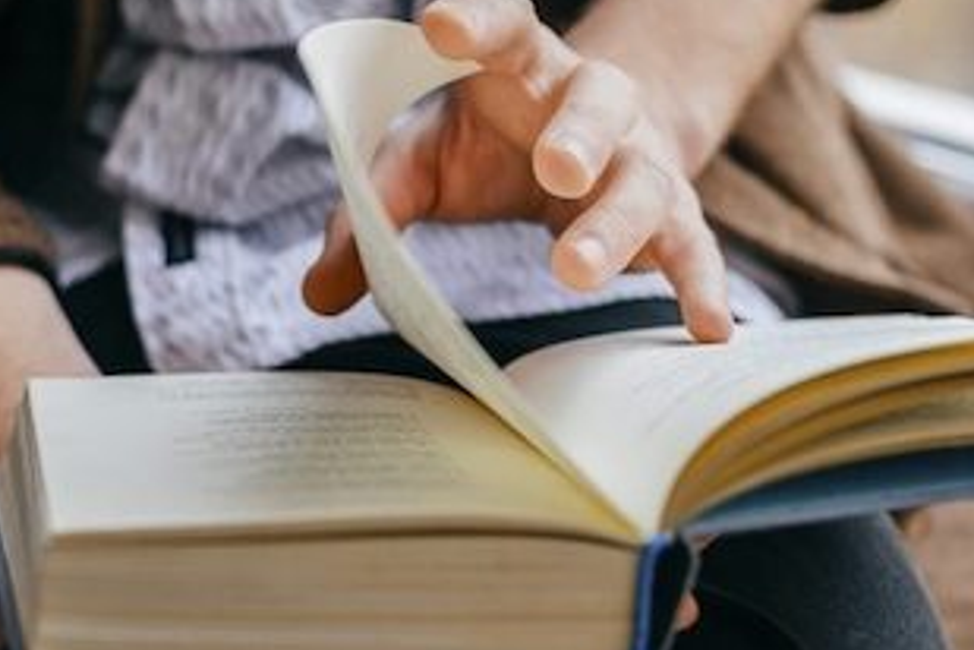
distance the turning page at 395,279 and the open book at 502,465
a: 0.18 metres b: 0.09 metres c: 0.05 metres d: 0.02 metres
c
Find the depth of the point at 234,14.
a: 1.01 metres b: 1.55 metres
a
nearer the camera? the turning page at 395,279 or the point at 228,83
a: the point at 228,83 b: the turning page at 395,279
b
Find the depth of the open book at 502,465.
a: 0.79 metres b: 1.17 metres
a
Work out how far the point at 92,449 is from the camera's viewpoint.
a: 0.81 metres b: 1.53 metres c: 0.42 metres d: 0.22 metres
a
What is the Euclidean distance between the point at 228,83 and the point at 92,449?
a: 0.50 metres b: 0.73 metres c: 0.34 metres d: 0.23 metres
d
